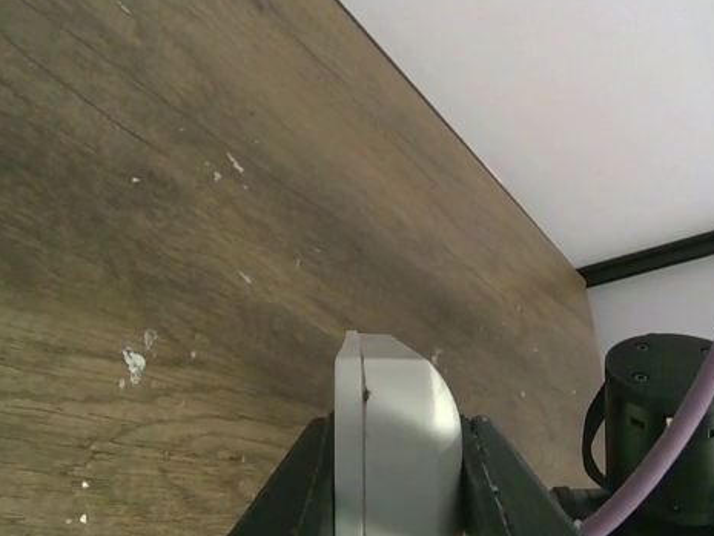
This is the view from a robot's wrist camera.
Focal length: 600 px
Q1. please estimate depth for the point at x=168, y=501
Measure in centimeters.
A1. 26.9 cm.

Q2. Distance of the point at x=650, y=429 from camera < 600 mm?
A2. Yes.

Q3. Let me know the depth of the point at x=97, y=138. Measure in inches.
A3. 11.3 in.

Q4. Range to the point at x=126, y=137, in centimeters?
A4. 30.3 cm.

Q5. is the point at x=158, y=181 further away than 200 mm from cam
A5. Yes.

